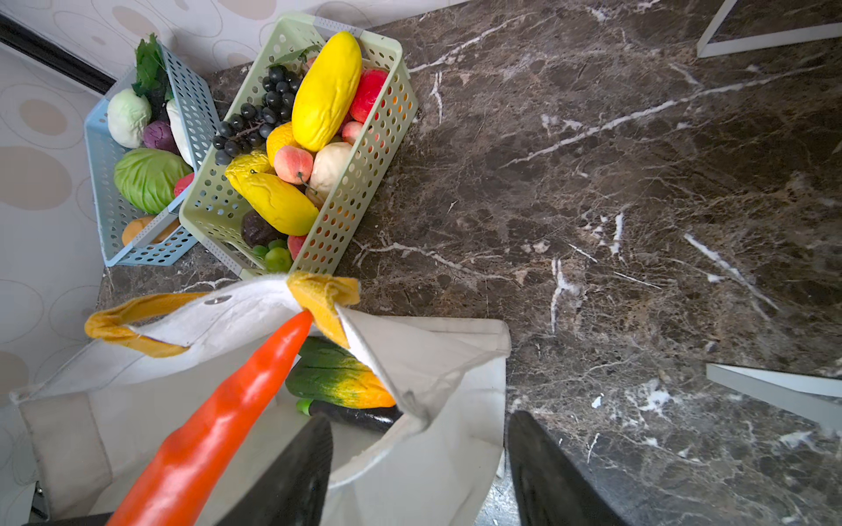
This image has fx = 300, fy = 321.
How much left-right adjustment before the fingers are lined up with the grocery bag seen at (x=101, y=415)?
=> Estimate: 22.9 cm to the left.
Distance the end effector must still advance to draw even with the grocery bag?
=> The grocery bag: 8.3 cm.
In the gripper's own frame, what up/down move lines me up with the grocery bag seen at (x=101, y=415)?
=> Go 10.2 cm down.
